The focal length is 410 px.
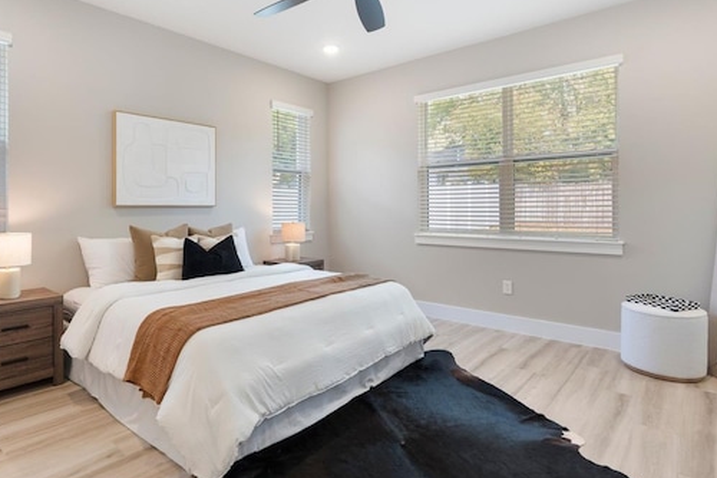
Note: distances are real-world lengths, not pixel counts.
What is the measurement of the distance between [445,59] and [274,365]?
12.2ft

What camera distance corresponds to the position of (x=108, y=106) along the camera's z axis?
3.25 meters

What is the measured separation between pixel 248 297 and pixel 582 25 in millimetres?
3594

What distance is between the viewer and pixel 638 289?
11.7 ft

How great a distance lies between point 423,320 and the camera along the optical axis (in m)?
3.16

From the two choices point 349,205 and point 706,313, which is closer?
point 706,313

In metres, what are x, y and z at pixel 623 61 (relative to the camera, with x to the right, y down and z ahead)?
(2.13, -1.45, 3.53)

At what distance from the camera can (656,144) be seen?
345 cm

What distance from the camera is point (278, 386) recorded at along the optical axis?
79.7 inches

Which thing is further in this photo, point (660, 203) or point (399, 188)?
point (399, 188)

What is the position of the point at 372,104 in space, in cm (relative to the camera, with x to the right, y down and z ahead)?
(15, -163, 500)

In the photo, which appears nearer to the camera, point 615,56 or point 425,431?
point 425,431

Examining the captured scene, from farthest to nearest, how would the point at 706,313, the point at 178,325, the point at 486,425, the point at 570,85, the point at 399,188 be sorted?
the point at 399,188
the point at 570,85
the point at 706,313
the point at 486,425
the point at 178,325

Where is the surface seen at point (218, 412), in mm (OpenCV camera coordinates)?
(-609, 748, 1767)

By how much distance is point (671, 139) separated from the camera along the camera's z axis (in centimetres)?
340

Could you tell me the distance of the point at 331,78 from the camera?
5.17m

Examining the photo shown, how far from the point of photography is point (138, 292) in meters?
2.54

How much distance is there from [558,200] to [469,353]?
1.61 m

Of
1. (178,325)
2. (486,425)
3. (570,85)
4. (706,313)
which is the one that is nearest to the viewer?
(178,325)

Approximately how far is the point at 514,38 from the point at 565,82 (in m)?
0.66

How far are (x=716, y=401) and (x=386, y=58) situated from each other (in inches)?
155

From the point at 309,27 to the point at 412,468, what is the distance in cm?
347

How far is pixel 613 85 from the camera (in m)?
3.60
